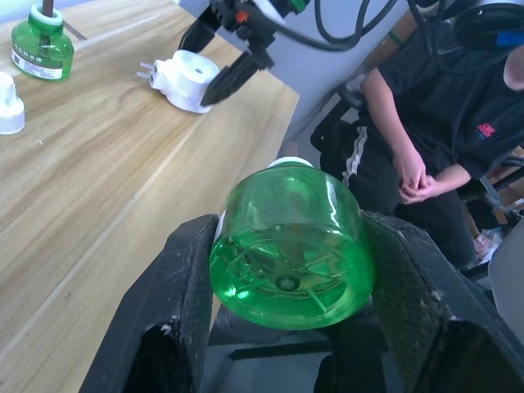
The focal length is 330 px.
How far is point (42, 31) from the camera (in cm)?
28.3
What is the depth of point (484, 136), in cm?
91.2
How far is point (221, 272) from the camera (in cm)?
8.9
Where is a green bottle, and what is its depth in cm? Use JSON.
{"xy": [291, 266], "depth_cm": 8.7}
